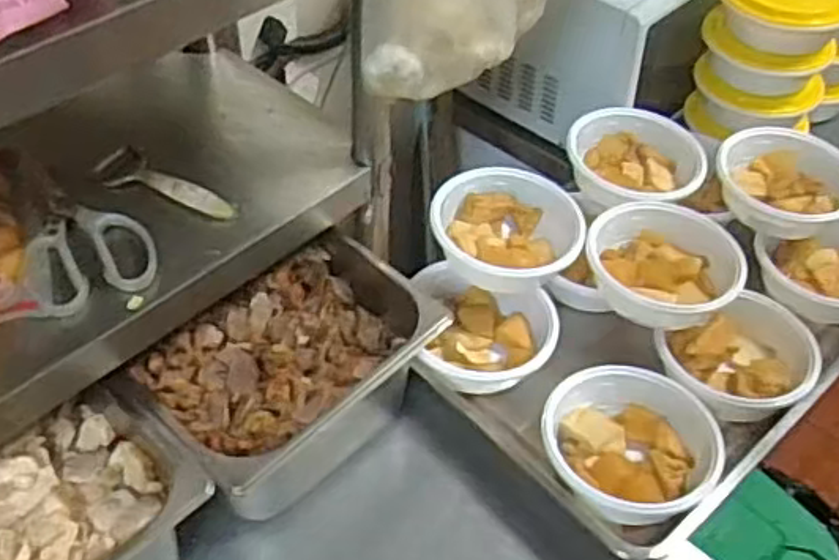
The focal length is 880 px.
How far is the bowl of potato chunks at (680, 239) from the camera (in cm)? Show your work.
Edges: (588, 265), (747, 265)
Actual span ≈ 17.8 cm
Apparent span = 747 − 588 = 159 px
Distance from the camera = focal length × actual span / apparent span = 880 × 17.8 / 159 = 98.5 cm
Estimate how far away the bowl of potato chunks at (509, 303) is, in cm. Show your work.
Edges: (418, 355), (552, 355)
Actual span ≈ 14.7 cm
Apparent span = 552 − 418 = 134 px
Distance from the camera = focal length × actual span / apparent span = 880 × 14.7 / 134 = 96.5 cm
